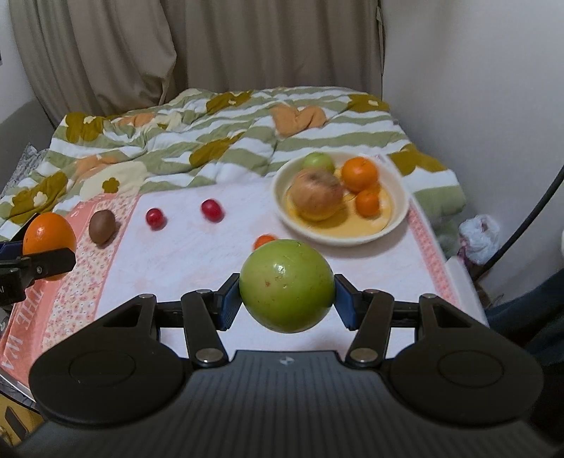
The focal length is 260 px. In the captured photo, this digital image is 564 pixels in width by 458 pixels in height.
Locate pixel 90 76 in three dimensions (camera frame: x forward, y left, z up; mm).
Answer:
(1027, 1119, 802)

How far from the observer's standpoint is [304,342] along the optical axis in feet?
0.84

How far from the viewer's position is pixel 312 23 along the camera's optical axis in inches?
44.15

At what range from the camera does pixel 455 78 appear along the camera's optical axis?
670 millimetres

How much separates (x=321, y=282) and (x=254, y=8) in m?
1.46

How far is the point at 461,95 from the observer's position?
67.0cm

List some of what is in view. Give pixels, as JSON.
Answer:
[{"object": "cloth", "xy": [42, 317]}]

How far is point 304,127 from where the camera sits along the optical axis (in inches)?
37.01

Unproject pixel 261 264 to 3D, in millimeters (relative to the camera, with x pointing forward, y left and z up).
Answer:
(116, 11, -21)

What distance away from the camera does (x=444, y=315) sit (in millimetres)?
76

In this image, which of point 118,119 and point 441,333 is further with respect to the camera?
point 118,119

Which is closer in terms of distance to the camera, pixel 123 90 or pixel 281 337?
pixel 281 337

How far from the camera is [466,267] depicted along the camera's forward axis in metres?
0.69

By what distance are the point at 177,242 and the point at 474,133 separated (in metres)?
0.88

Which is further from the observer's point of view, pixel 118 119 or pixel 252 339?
pixel 118 119

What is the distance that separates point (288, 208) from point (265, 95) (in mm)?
957

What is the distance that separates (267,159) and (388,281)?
60.6 centimetres

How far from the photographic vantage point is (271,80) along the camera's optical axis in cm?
136.4
